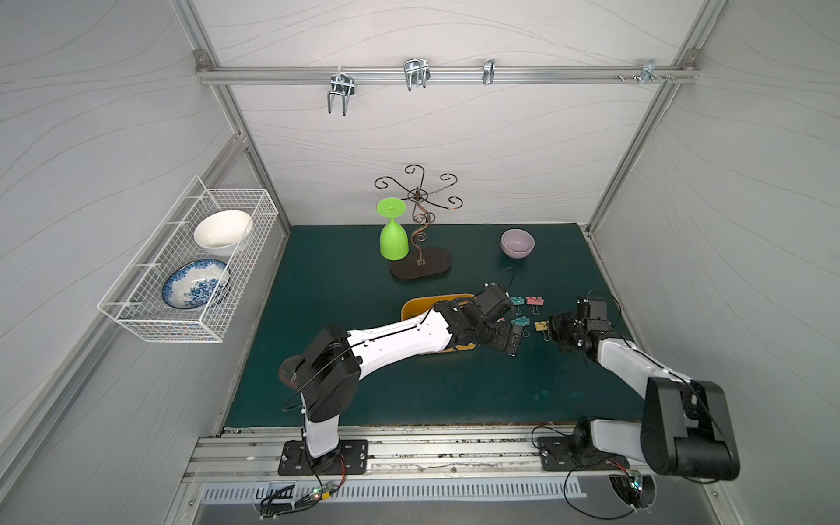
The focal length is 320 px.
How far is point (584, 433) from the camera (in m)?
0.672
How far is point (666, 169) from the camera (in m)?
0.908
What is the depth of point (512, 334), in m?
0.709
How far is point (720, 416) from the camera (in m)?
0.436
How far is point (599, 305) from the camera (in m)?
0.723
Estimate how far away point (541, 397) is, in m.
0.847
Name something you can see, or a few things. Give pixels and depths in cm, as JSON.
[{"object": "bronze wire cup stand", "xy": [421, 262], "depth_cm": 110.9}, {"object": "green plastic goblet", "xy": [394, 243], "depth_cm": 88.5}, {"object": "pink binder clip", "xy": [535, 302], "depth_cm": 100.7}, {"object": "round black controller board", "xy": [639, 491], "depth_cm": 72.3}, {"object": "lilac small bowl", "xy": [516, 243], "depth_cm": 116.6}]
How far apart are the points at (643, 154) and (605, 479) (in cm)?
91.0
